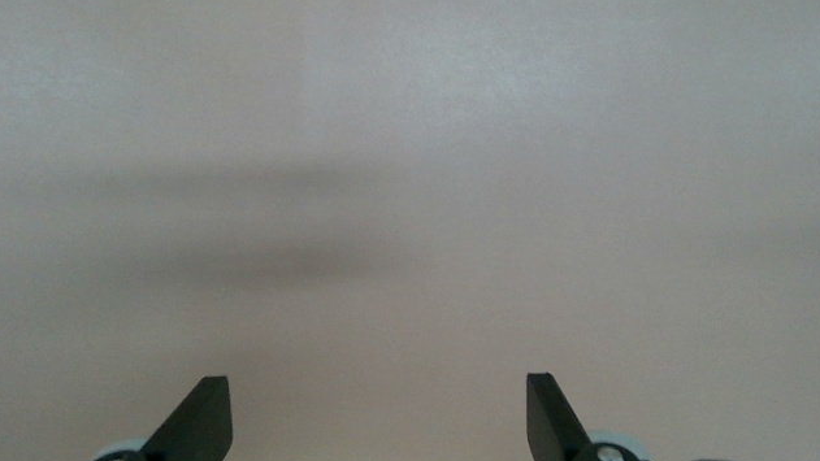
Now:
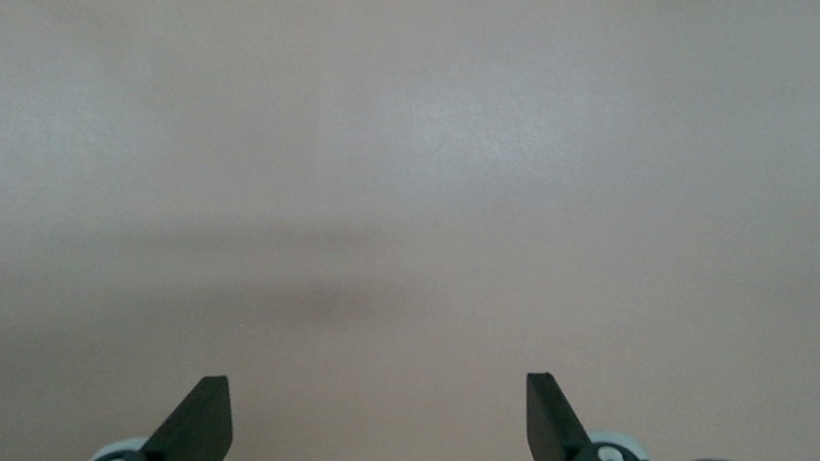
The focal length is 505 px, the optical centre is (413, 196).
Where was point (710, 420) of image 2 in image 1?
[736, 377]
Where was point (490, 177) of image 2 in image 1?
[504, 117]
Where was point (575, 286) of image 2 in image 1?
[597, 239]
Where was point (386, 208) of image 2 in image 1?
[385, 154]
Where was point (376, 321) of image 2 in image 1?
[376, 281]
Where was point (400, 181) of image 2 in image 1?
[401, 122]
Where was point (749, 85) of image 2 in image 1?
[807, 4]
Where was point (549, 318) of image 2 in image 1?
[568, 275]
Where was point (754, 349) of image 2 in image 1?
[788, 304]
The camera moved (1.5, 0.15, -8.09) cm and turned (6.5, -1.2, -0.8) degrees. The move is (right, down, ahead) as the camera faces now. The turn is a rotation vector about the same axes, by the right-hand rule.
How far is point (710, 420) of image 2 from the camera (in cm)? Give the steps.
Same point in image 1: (736, 377)
Lens distortion: small
With the camera's turn undone = (736, 377) rotated by (-6.5, 1.2, 0.8) degrees = (765, 453)
Parallax in x = 765 − 710 = 55 px
Pixels from centre = 765 − 413 = 352 px
Depth = (focal length × move right − pixels from centre × move ahead) ÷ parallax = (505 × 1.5 − 352 × (-8.09)) ÷ 55 = (757.5 − (-2847.68)) ÷ 55 = 3605.18 ÷ 55 = 65.5 cm
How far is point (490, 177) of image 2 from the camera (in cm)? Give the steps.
Same point in image 1: (504, 117)
Lens distortion: small
With the camera's turn undone = (504, 117) rotated by (-6.5, 1.2, 0.8) degrees = (515, 176)
Parallax in x = 515 − 490 = 25 px
Pixels from centre = 515 − 413 = 102 px
Depth = (focal length × move right − pixels from centre × move ahead) ÷ parallax = (505 × 1.5 − 102 × (-8.09)) ÷ 25 = (757.5 − (-825.18)) ÷ 25 = 1582.68 ÷ 25 = 63.3 cm
